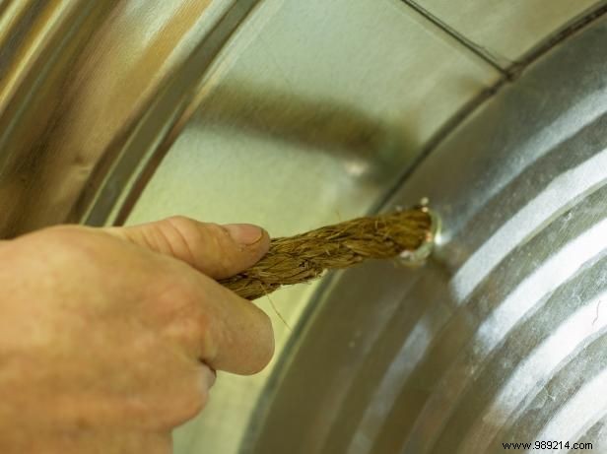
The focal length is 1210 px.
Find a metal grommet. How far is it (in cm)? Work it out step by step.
Position in the image: (427, 243)
Edge pixels: (413, 267), (435, 212)
Span in the image = sqrt((435 - 413)^2 + (267 - 212)^2) = 59 px
True span ≈ 2.4 cm
Distance = focal length * true span / span in the image = 1210 * 2.4 / 59 = 49.2 cm
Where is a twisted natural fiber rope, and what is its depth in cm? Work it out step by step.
Position in the image: (332, 249)
Edge pixels: (224, 285), (429, 220)
Span in the image = sqrt((429 - 224)^2 + (285 - 220)^2) = 215 px
True span ≈ 7.7 cm
Distance = focal length * true span / span in the image = 1210 * 7.7 / 215 = 43.3 cm
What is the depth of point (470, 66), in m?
0.486
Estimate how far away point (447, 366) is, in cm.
47.4
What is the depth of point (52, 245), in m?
0.355
